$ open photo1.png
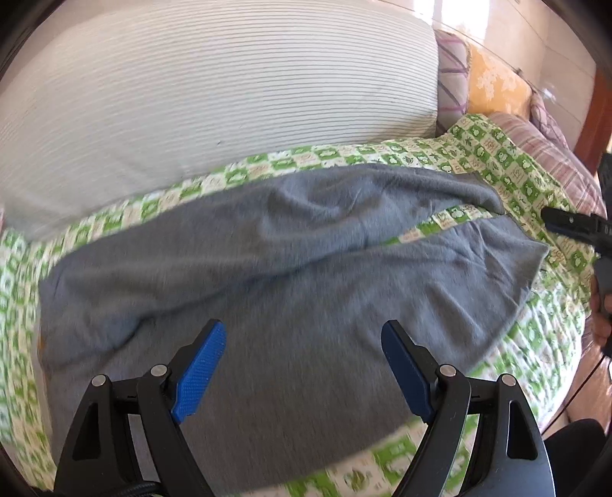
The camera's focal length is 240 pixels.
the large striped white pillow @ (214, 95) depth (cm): 33
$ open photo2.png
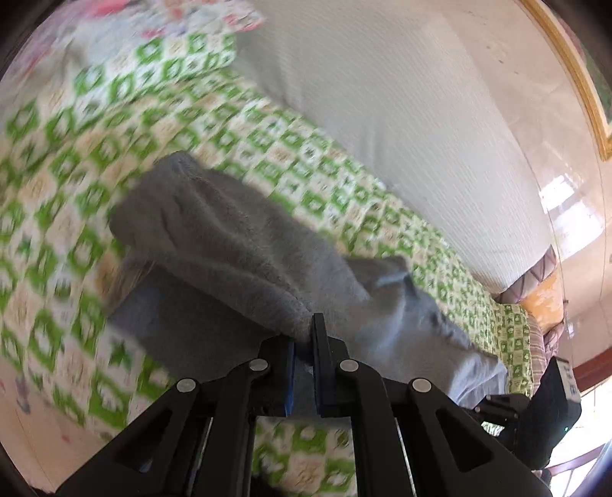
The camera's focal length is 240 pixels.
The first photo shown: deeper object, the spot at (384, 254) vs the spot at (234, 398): spot at (384, 254)
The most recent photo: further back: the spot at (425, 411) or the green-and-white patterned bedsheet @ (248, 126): green-and-white patterned bedsheet @ (248, 126)
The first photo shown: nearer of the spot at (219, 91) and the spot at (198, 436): spot at (198, 436)
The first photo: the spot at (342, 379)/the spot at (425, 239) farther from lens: spot at (425, 239)
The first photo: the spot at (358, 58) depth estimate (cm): 36
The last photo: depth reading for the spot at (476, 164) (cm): 41
